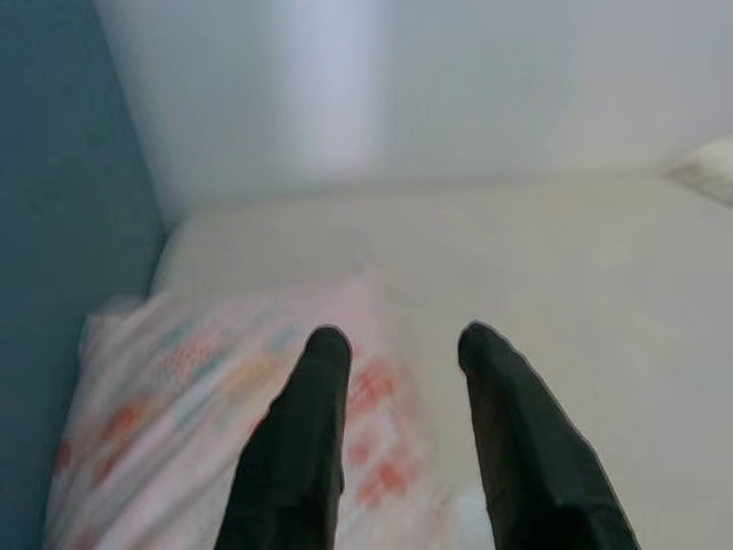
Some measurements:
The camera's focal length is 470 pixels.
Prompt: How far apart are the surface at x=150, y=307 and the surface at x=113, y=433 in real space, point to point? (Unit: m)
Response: 0.174 metres

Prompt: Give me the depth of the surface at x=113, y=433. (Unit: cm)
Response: 41.3 centimetres

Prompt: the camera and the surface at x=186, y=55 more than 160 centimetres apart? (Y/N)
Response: N

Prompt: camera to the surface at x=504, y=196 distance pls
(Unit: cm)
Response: 101.1 centimetres

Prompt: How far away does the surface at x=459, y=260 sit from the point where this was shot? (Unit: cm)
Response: 82.7 centimetres

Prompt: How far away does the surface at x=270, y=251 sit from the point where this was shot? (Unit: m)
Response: 0.844 metres

